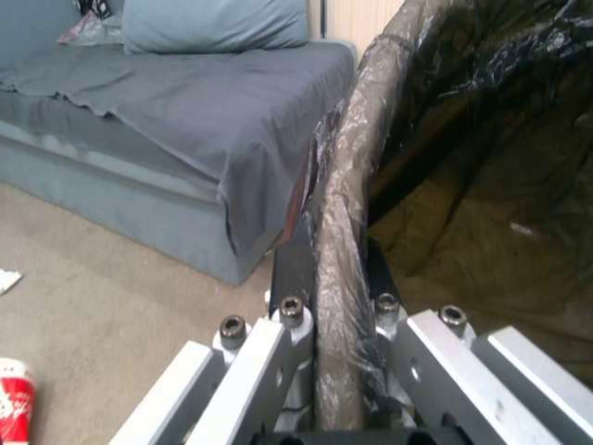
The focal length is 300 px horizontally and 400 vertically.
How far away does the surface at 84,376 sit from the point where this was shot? About 54.3 cm.
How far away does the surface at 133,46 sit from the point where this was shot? About 103.2 cm.
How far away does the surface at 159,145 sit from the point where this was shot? About 59.0 cm.
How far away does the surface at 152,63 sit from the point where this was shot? About 92.7 cm.
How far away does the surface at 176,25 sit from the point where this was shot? About 98.3 cm.
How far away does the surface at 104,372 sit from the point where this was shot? About 54.7 cm.
